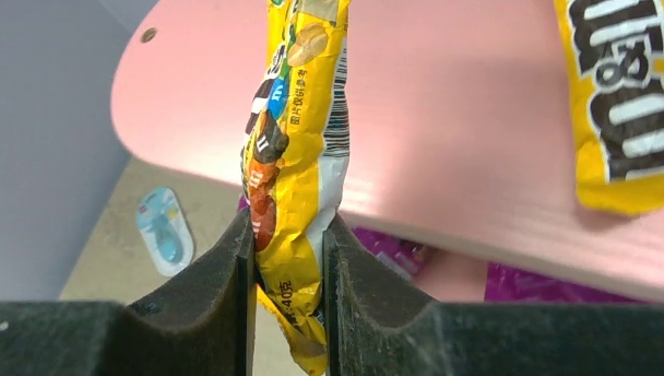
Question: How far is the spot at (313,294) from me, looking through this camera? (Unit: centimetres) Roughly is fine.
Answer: 12

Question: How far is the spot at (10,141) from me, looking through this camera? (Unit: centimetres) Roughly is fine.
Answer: 67

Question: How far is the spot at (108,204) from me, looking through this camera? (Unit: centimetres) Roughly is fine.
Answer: 79

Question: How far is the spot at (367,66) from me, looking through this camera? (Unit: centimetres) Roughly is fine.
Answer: 23

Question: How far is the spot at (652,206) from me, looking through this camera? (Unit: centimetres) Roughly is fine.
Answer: 16

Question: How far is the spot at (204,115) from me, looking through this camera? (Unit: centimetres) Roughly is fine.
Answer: 26

